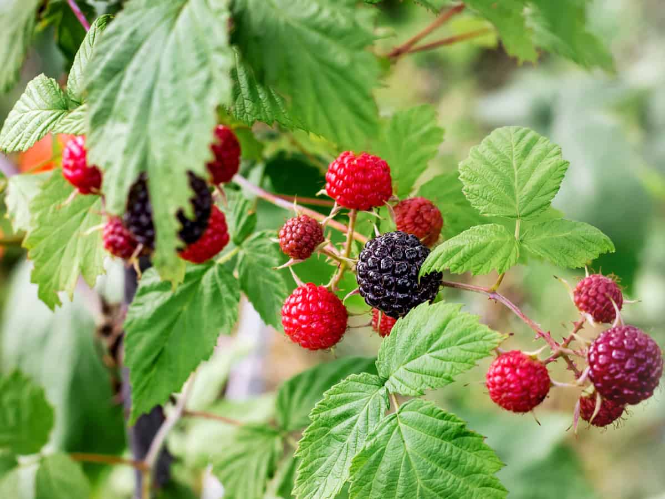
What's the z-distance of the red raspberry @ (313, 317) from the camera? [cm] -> Estimated at 15.4 cm.
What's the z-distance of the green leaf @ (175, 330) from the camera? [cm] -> Estimated at 17.3 cm.
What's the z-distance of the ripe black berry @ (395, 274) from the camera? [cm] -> Estimated at 14.6 cm.
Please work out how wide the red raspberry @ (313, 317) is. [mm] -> That'd be about 11 mm.
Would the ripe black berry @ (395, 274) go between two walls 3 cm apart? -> yes
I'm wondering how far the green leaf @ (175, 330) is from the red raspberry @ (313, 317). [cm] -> Somewhere around 3.3 cm.
